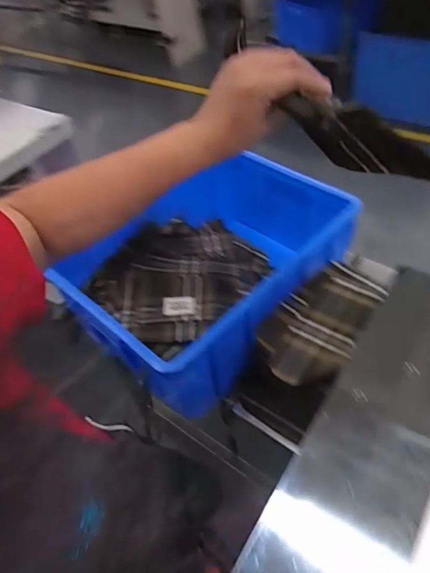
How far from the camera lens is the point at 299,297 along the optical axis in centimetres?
72.6

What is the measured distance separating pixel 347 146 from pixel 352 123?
0.269 ft

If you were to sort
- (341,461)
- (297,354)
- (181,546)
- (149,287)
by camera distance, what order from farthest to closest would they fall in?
(149,287)
(297,354)
(181,546)
(341,461)

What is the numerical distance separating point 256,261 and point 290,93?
2.044 ft

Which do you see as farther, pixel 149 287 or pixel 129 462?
pixel 149 287

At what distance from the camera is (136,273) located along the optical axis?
0.90 m

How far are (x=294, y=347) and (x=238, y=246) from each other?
421 millimetres

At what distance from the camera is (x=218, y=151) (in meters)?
0.48

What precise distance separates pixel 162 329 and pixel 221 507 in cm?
41.6

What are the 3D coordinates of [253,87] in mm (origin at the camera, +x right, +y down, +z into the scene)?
(35, -180, 402)

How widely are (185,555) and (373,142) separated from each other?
19.22 inches

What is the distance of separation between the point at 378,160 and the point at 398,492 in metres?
0.36

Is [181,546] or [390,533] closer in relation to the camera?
[390,533]

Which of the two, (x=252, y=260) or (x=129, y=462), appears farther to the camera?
(x=252, y=260)

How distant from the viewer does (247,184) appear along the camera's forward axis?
0.98 meters

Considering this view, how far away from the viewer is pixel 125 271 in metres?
0.89

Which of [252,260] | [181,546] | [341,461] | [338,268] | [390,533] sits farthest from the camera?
[252,260]

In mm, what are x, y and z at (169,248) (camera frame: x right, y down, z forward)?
(-99, -81, 944)

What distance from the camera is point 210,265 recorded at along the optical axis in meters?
0.94

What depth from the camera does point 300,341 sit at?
66.7 centimetres

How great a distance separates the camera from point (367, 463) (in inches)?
12.03

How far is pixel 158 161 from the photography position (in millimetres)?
486

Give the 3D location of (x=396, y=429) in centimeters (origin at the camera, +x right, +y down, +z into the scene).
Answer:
(14.3, 11.3, 31.8)
